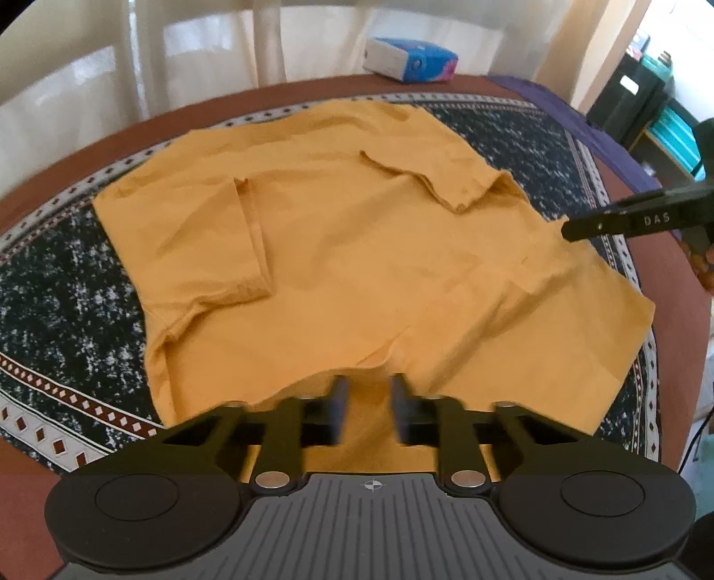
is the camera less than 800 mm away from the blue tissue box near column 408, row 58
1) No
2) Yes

2)

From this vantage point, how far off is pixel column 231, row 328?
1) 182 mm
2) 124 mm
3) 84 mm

1)

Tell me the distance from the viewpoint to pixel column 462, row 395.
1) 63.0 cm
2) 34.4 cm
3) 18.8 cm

3)

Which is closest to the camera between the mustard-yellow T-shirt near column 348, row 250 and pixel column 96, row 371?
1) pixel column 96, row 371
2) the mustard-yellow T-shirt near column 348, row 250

1)

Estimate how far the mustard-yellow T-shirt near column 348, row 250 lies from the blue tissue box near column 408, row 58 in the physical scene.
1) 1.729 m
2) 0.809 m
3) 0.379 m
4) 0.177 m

3)

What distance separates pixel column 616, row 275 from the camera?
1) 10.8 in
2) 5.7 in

1)

